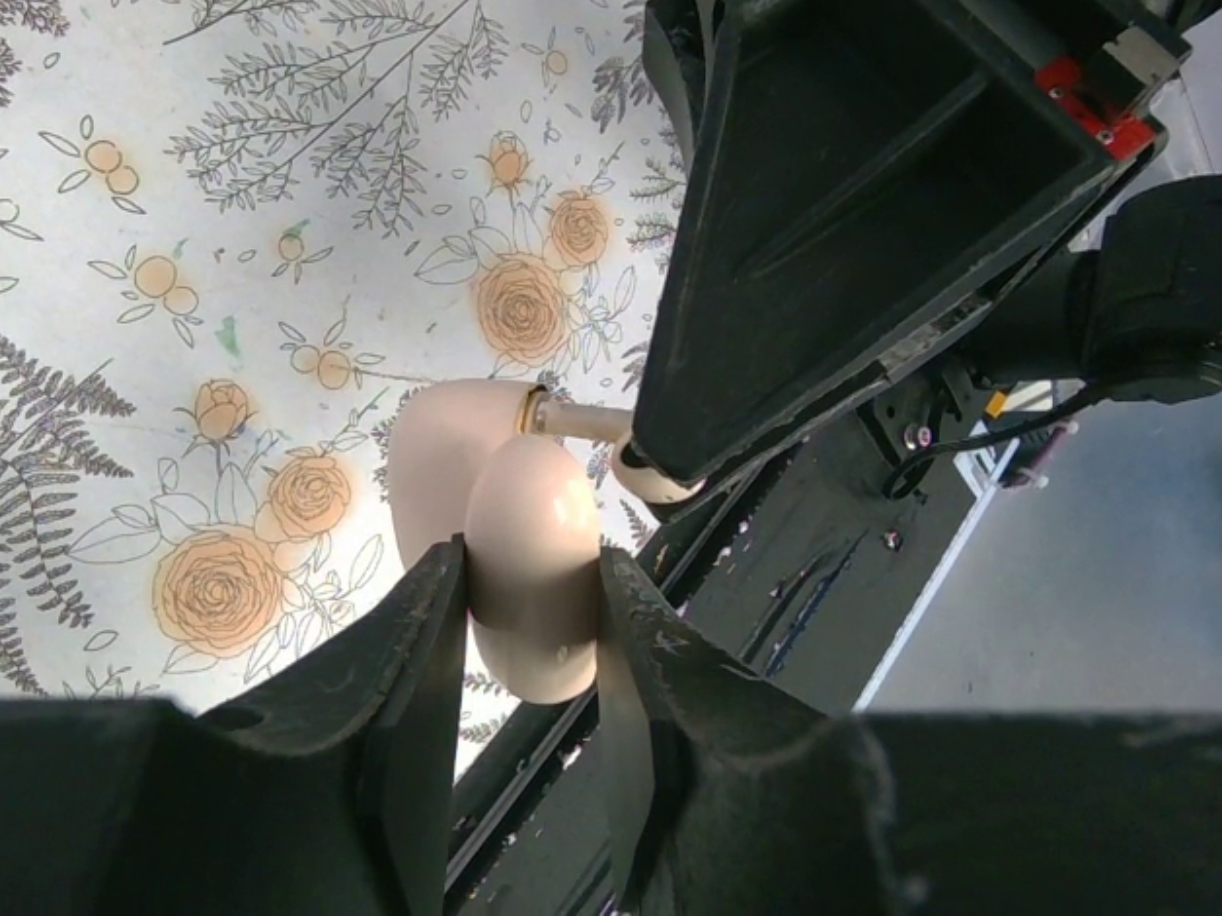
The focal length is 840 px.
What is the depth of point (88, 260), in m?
0.244
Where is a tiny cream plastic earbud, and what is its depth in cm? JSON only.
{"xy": [534, 517], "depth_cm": 13.1}
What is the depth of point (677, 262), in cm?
14.0
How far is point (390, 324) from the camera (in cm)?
29.2
